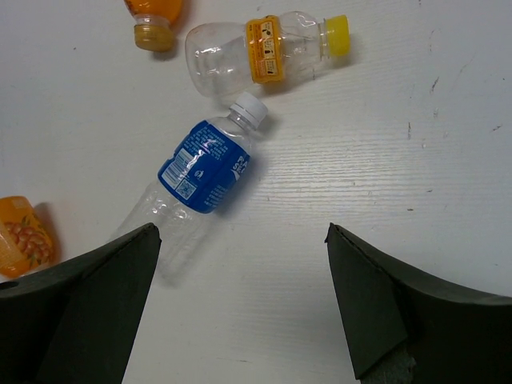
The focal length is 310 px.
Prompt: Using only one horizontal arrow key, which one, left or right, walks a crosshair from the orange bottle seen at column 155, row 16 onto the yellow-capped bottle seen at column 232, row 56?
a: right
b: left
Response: a

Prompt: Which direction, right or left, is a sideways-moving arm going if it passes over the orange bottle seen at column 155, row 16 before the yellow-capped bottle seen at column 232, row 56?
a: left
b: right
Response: b

